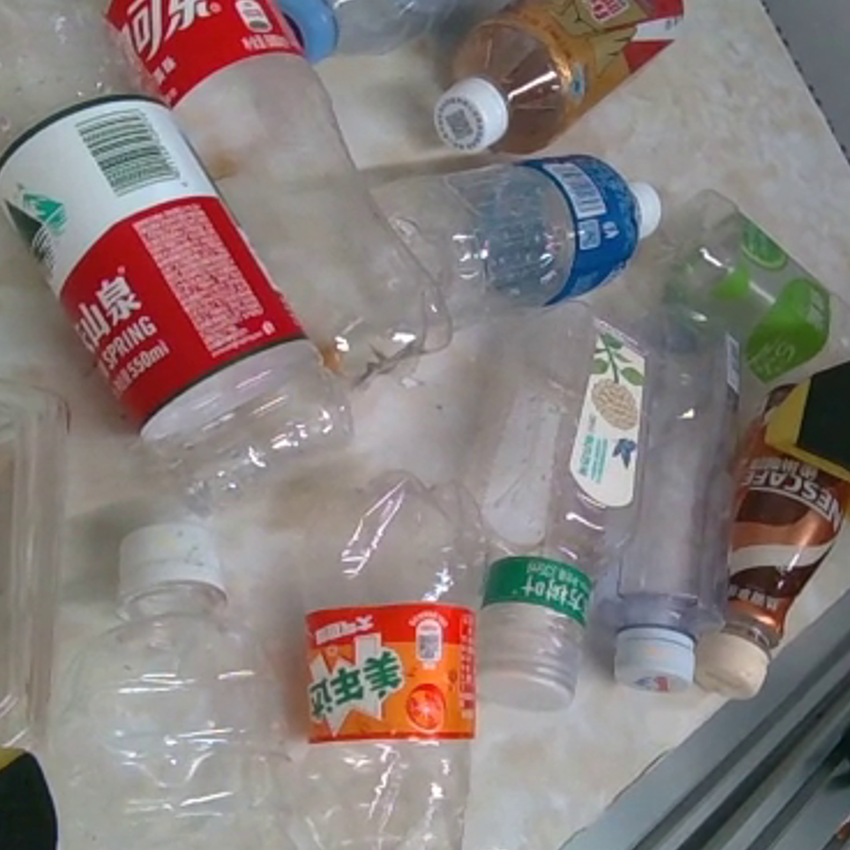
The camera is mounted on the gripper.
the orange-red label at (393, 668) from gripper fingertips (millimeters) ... 188
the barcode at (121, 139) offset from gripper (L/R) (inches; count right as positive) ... -5
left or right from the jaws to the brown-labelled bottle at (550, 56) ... right
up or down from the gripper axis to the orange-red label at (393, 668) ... down
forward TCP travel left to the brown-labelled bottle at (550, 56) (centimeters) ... 39
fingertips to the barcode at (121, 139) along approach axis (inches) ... 9
